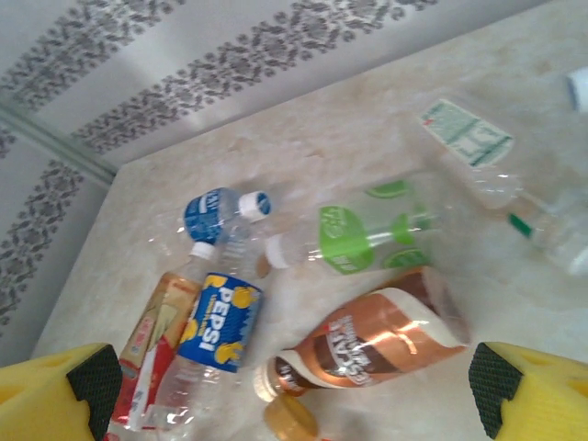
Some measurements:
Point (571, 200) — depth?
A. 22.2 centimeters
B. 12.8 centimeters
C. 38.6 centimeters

A. 22.2 centimeters

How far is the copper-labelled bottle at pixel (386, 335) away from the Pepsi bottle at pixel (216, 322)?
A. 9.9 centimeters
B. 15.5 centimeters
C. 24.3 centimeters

B. 15.5 centimeters

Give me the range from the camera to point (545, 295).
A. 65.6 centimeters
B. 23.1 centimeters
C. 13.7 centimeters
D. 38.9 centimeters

B. 23.1 centimeters

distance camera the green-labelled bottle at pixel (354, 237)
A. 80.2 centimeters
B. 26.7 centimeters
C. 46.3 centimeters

B. 26.7 centimeters

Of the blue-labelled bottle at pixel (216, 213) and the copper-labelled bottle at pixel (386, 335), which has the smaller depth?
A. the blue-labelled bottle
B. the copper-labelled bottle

B. the copper-labelled bottle

